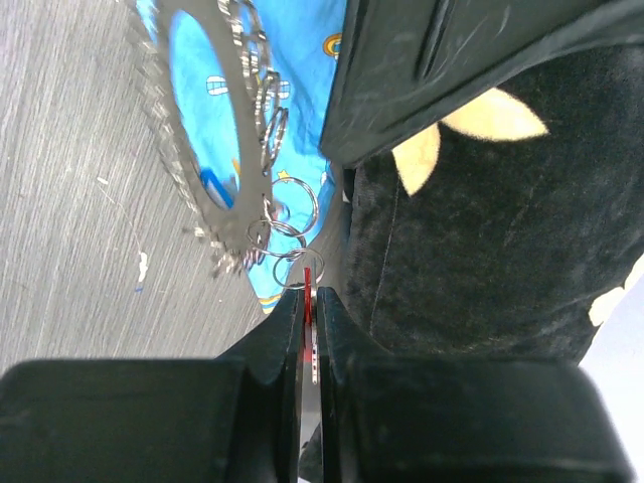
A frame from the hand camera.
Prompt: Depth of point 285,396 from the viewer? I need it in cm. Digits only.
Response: 7.4

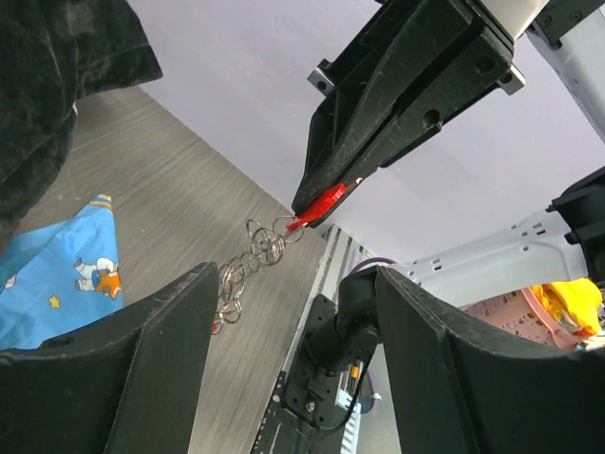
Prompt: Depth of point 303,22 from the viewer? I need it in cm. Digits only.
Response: 61.5

